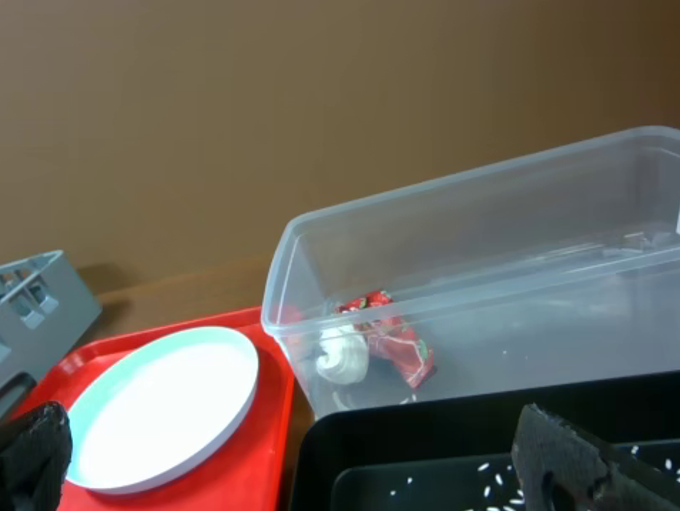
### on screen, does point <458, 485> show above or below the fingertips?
In the photo, point <458, 485> is below the fingertips.

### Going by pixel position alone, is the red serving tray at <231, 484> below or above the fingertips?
In the 2D image, the red serving tray at <231, 484> is below the fingertips.

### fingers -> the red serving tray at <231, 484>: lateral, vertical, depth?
4.2 cm left, 20.2 cm down and 15.0 cm forward from the fingertips.

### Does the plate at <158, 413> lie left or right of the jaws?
Left for the plate at <158, 413>.

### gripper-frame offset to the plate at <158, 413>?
Measured from the fingertips in gripper coordinates, the plate at <158, 413> lies 11.9 cm left, 22.5 cm down and 24.0 cm forward.

